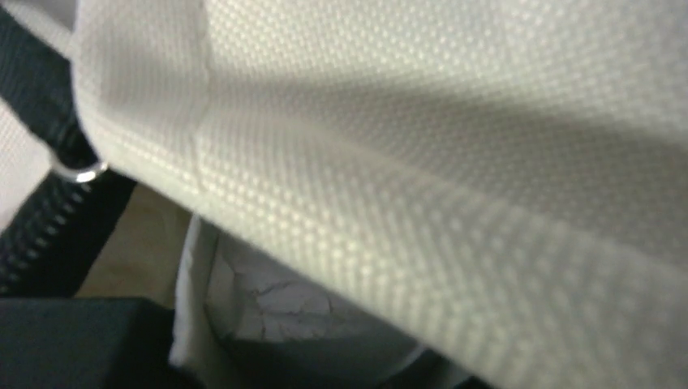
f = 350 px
Input: Need the farther of the spot at (294, 49) and the spot at (45, 324) from the camera.
[A] the spot at (294, 49)
[B] the spot at (45, 324)
Output: [A]
Input: Estimate the distance that separates the spot at (320, 58) and the spot at (294, 49).
Output: 0.8 centimetres
Input: Which is closer: the spot at (330, 61), the spot at (113, 374)?
[A] the spot at (330, 61)
[B] the spot at (113, 374)
Output: [B]
Input: Taking 5.5 centimetres as the threshold, is the spot at (148, 334) beyond it from the camera?
[A] Yes
[B] No
Output: [B]
Input: Hey, which is nearer the camera, the spot at (320, 58) or the spot at (50, 329)?
[A] the spot at (320, 58)
[B] the spot at (50, 329)
Output: [B]
Input: Measure the spot at (50, 329) to the spot at (330, 61), straight line.
[A] 5.6 centimetres
[B] 3.6 centimetres
[C] 13.3 centimetres
[D] 8.6 centimetres
Output: [D]
